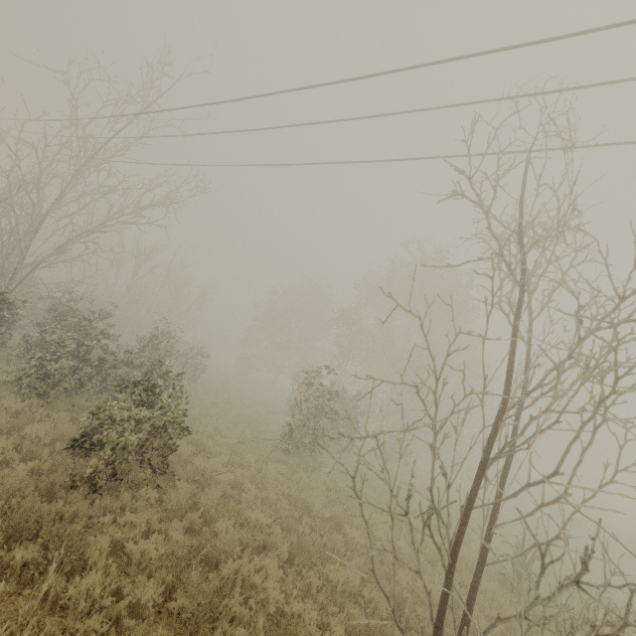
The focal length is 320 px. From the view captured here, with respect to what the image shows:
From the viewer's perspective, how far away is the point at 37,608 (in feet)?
13.3

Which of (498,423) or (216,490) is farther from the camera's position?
(216,490)

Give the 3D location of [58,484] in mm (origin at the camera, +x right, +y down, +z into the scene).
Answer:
(-4842, 3102, 5926)

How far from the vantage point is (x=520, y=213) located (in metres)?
6.20

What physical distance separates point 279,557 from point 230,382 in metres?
23.4

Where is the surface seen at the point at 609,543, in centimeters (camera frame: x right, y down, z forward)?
(1710, 1319, 1864)

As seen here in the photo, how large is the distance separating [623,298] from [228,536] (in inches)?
305

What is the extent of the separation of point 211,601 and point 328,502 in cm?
238

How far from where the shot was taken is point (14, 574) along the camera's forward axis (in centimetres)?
430

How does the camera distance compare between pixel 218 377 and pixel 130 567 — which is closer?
pixel 130 567

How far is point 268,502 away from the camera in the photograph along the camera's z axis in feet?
28.7

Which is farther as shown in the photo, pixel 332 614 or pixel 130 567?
pixel 332 614

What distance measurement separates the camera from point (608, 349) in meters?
4.70

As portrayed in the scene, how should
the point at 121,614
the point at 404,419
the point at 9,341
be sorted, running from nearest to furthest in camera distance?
the point at 121,614, the point at 9,341, the point at 404,419

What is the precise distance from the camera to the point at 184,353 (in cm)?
2216

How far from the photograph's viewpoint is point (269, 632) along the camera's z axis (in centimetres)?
480

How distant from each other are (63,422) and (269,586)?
7.45 metres

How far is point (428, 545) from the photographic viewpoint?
32.0 ft

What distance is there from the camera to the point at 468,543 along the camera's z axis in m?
11.7

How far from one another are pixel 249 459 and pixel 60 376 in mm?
6870

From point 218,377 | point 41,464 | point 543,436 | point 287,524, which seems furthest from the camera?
point 543,436

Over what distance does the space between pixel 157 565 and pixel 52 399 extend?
6829 mm
